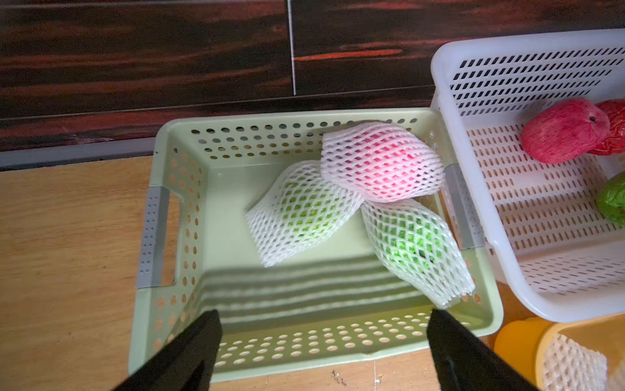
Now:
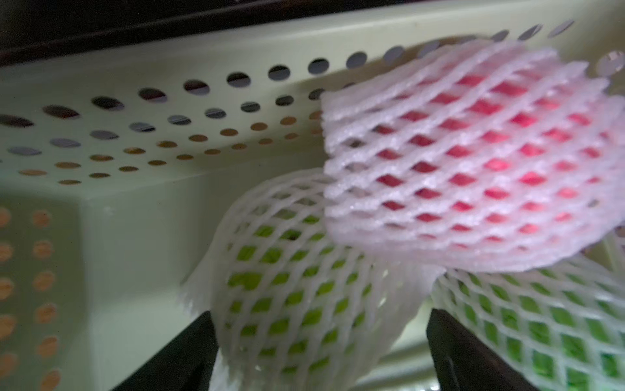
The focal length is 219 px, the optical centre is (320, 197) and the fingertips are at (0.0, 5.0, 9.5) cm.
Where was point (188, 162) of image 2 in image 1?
[263, 156]
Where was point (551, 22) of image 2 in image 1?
[408, 119]
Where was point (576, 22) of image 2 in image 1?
[417, 119]
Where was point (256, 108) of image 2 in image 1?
[299, 136]
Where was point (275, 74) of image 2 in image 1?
[309, 125]
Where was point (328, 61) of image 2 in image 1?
[327, 123]
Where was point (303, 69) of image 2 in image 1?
[318, 124]
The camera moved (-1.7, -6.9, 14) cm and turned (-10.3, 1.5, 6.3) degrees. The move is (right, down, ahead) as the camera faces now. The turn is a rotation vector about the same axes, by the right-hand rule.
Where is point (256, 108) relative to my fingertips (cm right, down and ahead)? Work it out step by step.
Same point in image 1: (299, 136)
Lens distortion: small, but non-square pixels can throw off triangulation
Estimated depth ≈ 9.4 cm
Right of the camera ≈ -2.8 cm
Down from the camera ≈ -3.6 cm
Offset = (right, down, depth) - fingertips = (-2.8, -3.6, 9.4) - (0.0, 5.0, 9.5) = (-2.8, -8.6, -0.1) cm
If I closed now, would that point be between the fingertips? no
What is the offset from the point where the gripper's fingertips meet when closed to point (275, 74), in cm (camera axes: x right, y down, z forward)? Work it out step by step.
Same point in image 1: (309, 125)
Lens distortion: small, but non-square pixels can throw off triangulation
Estimated depth ≈ 7.9 cm
Right of the camera ≈ -1.6 cm
Down from the camera ≈ -4.2 cm
Offset = (right, down, depth) - fingertips = (-1.6, -4.2, 7.9) - (0.0, 5.0, 9.5) = (-1.6, -9.2, -1.6) cm
If I closed now, would that point be between the fingertips? no
